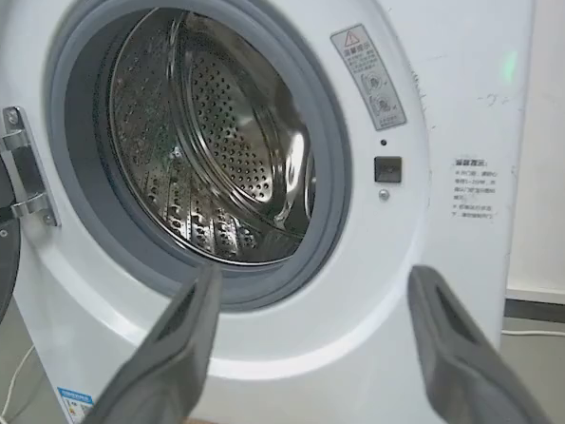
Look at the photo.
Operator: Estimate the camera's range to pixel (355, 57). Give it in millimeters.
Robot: approximately 365 mm
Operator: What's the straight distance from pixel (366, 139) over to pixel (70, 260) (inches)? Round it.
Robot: approximately 16 in
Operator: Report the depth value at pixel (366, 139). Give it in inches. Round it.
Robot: approximately 15 in
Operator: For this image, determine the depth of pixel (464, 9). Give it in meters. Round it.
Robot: approximately 0.31 m
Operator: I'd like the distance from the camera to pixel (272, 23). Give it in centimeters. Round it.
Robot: approximately 38 cm
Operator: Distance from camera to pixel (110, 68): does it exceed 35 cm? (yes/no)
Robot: yes
